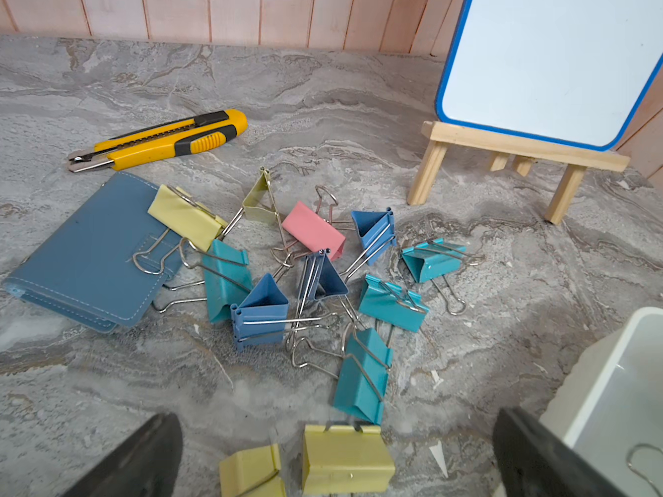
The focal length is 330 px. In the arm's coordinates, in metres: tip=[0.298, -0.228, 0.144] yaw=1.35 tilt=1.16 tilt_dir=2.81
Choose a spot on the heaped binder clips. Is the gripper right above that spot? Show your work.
Heaped binder clips: at (318, 284)
Where the gripper would land: (283, 471)
Gap right in the image ≈ 0.009 m
Gap up in the image ≈ 0.097 m
Image right, in the arm's axes = (cos(yaw), sin(yaw)) = (cos(1.35), sin(1.35)) = (0.219, 0.976)
Image up, in the arm's axes = (-sin(yaw), cos(yaw)) = (-0.976, 0.219)
Move = gap right × image right + gap up × image up = 0.009 × (0.219, 0.976) + 0.097 × (-0.976, 0.219) = (-0.093, 0.030) m
New position = tip + move = (0.298, -0.228) + (-0.093, 0.030) = (0.205, -0.198) m
Length of the move = √((-0.093)² + 0.030²) = 0.098 m
Lined up (within 0.02 m)? 0.098 ≥ 0.02, so no
